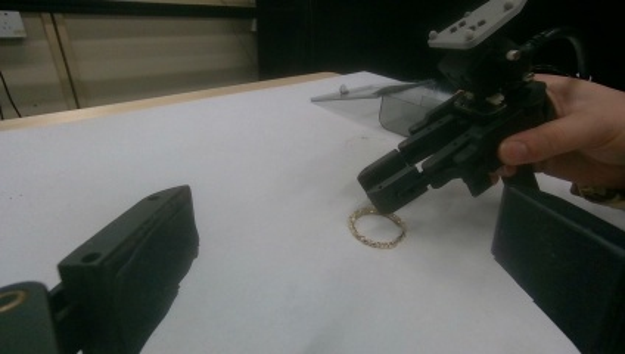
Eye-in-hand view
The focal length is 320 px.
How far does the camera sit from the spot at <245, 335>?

16.2 cm

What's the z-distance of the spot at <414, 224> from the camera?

25.4 cm

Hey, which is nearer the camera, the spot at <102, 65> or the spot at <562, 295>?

The spot at <562, 295>

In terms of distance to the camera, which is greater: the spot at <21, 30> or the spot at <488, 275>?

The spot at <21, 30>

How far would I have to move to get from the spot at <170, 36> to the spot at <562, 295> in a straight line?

162.6 cm

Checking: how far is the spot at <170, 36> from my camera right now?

139.7 cm

